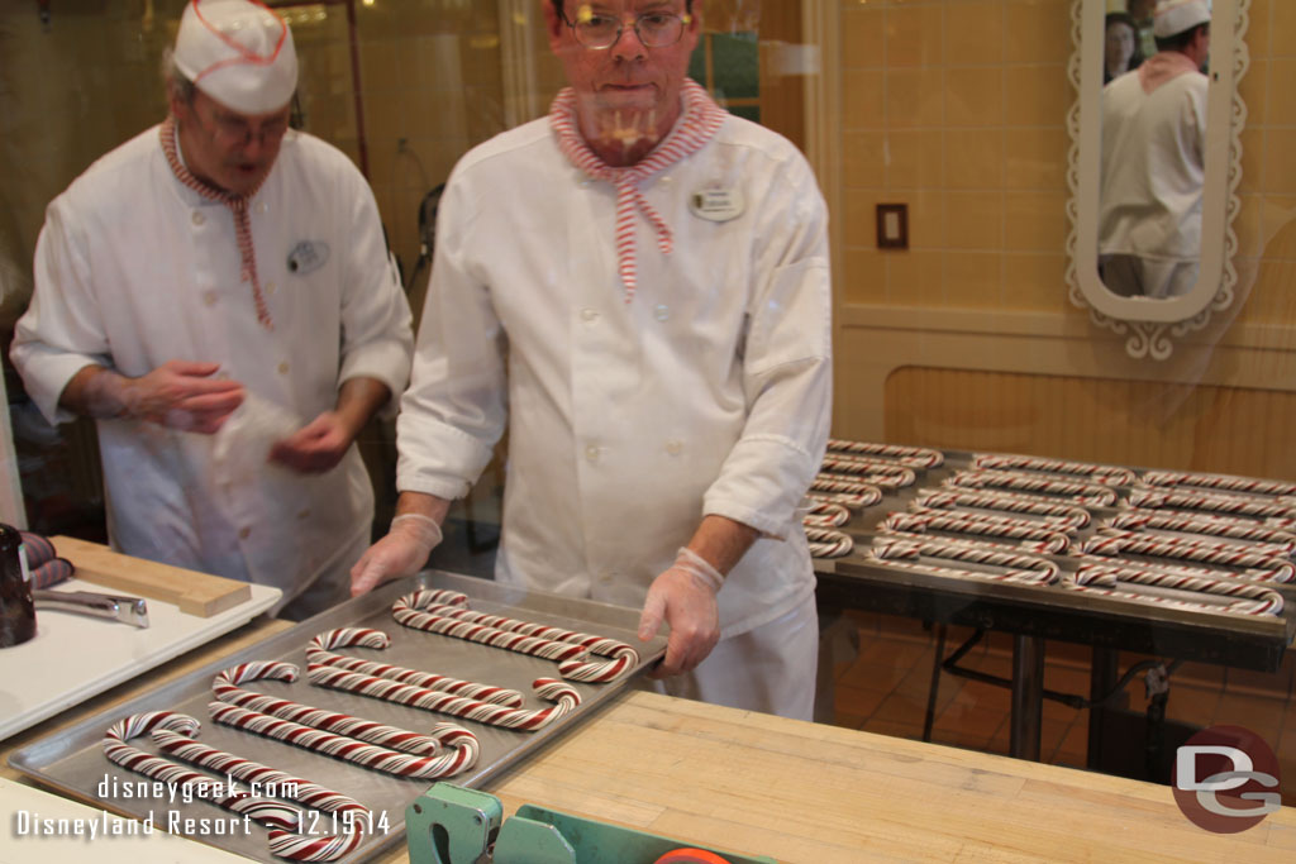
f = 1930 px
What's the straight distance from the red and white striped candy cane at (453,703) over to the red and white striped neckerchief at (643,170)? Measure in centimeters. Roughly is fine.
Best guess: 82 cm.

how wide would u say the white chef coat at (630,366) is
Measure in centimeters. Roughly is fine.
64 cm wide.

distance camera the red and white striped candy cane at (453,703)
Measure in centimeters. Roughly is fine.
The camera is 239 cm from the red and white striped candy cane at (453,703).

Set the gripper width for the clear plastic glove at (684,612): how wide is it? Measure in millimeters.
Close to 100 mm.

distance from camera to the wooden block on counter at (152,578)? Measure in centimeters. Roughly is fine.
It's about 278 cm away.

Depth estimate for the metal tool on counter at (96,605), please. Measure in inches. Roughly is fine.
The metal tool on counter at (96,605) sits about 105 in away.

